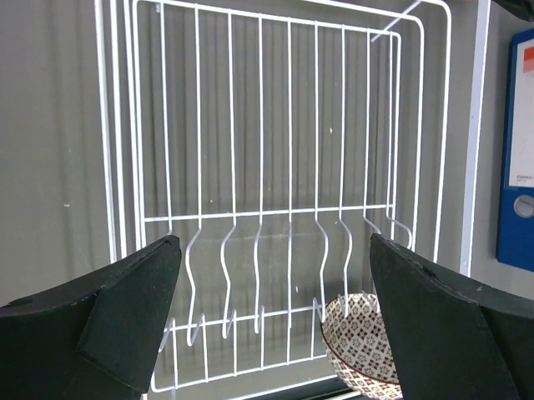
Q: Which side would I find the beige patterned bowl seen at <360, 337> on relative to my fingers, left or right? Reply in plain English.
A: Measured against the claw, the beige patterned bowl seen at <360, 337> lies right.
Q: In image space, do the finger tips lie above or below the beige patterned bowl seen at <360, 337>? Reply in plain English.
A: The finger tips appear above the beige patterned bowl seen at <360, 337> in the photo.
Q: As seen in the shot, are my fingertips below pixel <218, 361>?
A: No.
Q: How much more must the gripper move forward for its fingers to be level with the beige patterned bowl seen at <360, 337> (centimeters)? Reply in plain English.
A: The forward distance from the fingertips along the gripper's axis to the beige patterned bowl seen at <360, 337> is 3.7 centimetres.
